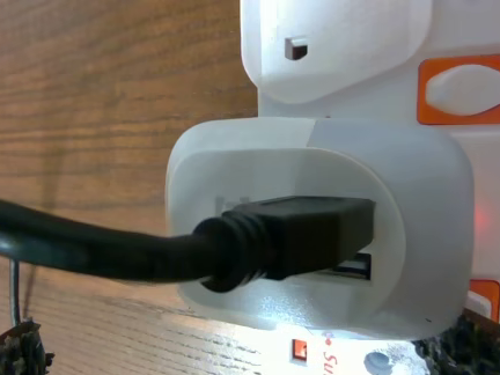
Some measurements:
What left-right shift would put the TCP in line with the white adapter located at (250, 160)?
Right 0.3 inches.
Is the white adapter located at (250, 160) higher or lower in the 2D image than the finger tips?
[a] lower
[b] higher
[b]
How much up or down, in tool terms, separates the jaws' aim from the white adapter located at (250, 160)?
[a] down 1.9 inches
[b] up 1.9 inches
[b]
